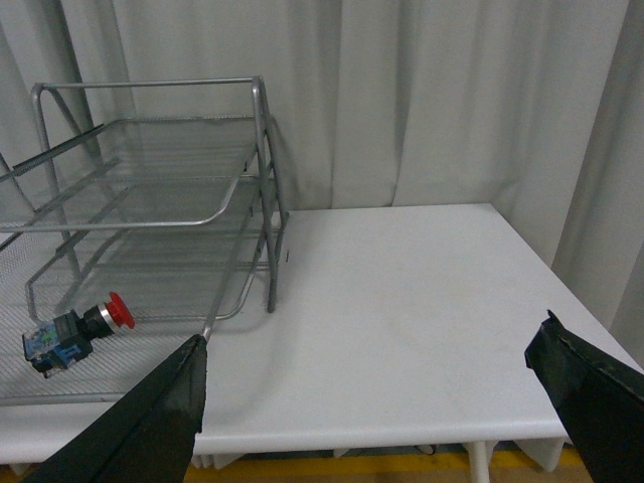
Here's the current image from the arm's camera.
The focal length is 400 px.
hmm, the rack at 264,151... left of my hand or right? Left, I think.
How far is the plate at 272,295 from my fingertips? I can't tell, because I don't see any plate.
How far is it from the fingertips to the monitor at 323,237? I can't answer that: there isn't a monitor in the photo.
